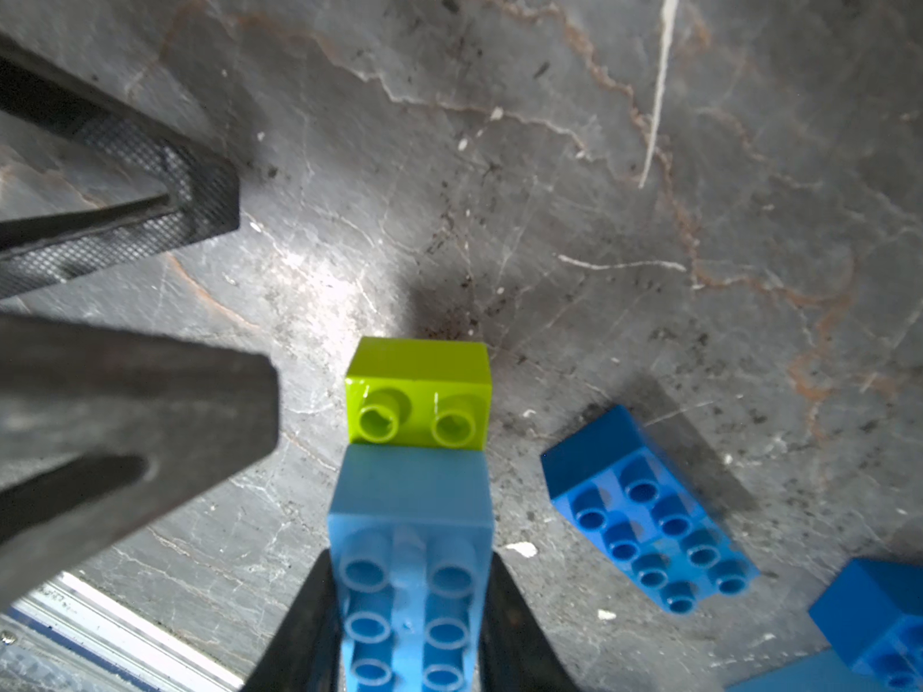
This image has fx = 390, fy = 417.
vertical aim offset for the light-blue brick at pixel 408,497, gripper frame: up 0.028m
